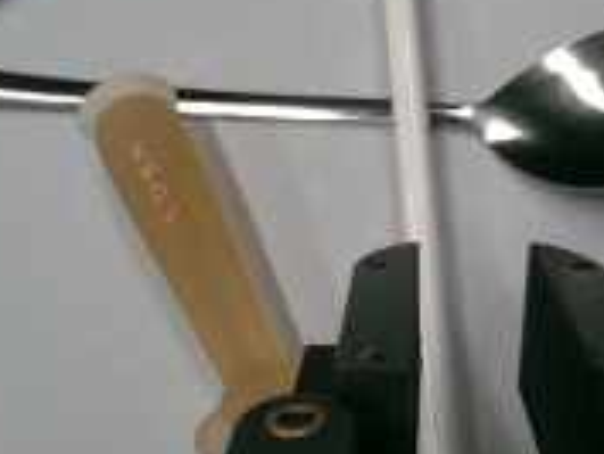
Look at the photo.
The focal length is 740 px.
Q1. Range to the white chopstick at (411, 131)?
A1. approx. 0.153 metres

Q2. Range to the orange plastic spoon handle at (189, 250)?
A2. approx. 0.138 metres

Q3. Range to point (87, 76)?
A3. approx. 0.186 metres

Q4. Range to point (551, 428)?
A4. approx. 0.084 metres

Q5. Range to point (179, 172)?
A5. approx. 0.146 metres

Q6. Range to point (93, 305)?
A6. approx. 0.156 metres

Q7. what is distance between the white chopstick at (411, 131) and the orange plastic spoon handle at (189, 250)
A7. approx. 0.051 metres

